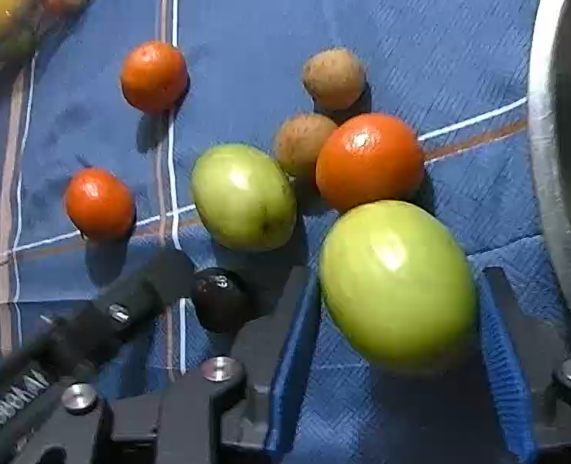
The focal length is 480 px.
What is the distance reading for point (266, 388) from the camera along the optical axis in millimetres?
82

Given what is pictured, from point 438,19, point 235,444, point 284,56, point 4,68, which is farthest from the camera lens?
point 4,68

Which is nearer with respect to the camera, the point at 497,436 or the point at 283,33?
the point at 497,436

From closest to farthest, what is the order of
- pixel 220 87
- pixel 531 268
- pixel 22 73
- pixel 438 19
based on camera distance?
pixel 531 268, pixel 438 19, pixel 220 87, pixel 22 73

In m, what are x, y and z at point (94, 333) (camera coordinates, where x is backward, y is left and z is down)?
(-0.141, 0.062, 0.033)

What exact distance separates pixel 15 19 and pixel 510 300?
1.372 feet

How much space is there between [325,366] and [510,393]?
10.8 cm

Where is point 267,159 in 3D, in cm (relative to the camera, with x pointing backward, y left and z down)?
(-17.8, 0.7, -2.7)

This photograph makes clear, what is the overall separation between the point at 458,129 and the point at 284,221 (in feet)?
0.234

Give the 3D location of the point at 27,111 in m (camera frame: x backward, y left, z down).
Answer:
(-0.375, 0.238, -0.094)

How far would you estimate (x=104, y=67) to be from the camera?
0.986 feet

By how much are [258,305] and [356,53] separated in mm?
113

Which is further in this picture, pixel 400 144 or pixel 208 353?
pixel 208 353

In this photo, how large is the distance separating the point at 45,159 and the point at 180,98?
6.21 inches

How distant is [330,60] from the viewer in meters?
0.168

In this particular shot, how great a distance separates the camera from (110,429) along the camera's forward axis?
78 mm

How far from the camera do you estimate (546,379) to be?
2.85 inches

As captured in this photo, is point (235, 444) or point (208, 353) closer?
point (235, 444)

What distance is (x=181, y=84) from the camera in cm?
23.8

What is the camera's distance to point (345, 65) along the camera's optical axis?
0.167 m

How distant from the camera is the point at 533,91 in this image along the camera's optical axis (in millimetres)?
114

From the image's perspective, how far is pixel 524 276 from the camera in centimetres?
13.9

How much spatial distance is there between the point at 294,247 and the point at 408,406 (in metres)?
0.077
